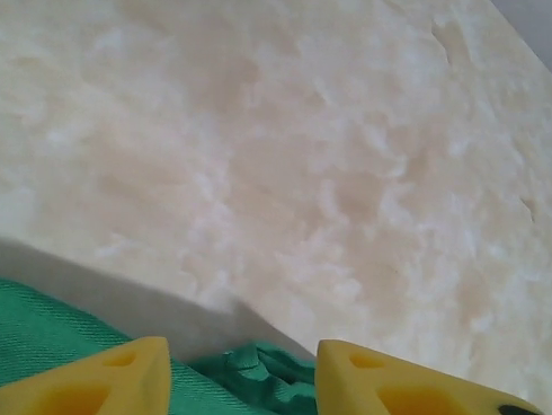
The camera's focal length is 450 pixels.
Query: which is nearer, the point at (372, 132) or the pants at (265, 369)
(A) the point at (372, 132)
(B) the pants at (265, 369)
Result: B
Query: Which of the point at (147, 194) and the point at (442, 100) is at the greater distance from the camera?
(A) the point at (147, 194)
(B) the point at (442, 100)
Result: B
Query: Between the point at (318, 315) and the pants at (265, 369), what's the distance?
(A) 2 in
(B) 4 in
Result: A
